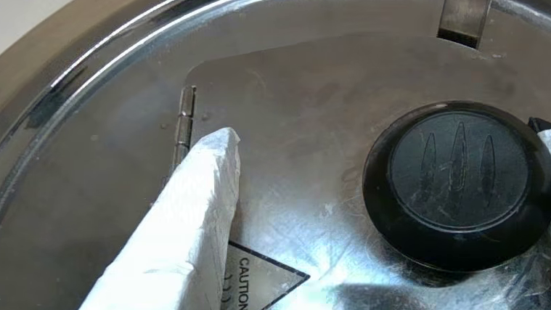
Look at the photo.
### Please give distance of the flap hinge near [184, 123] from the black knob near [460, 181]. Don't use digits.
nine centimetres

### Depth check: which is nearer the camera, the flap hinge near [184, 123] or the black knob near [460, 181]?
the black knob

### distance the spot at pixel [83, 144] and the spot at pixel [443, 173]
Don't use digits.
twelve centimetres

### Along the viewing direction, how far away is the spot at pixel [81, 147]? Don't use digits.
seventeen centimetres

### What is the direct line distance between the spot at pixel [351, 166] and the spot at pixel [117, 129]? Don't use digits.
eight centimetres

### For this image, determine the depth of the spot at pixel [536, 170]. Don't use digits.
nine centimetres

